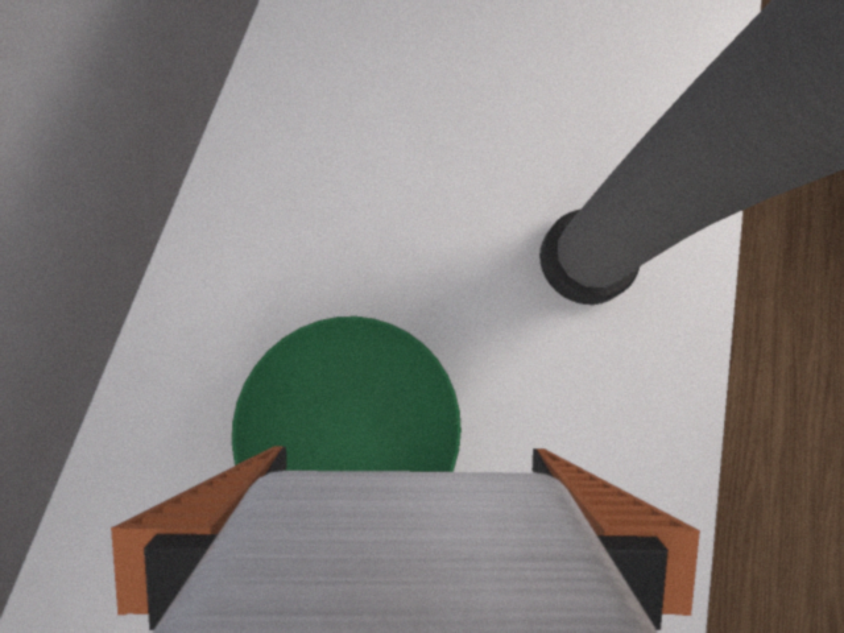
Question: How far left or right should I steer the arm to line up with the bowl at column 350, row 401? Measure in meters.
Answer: Should be 0.05 meters to the left.

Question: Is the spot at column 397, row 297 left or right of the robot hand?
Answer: Hmm, left.

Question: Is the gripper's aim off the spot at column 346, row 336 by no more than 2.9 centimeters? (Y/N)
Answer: N

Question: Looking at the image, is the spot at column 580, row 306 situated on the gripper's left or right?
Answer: It's right for the spot at column 580, row 306.

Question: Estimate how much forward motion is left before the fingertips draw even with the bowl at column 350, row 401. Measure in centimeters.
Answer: Still 25 centimeters.

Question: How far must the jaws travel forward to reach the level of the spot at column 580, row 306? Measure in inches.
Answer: 12 inches in the pointing direction.

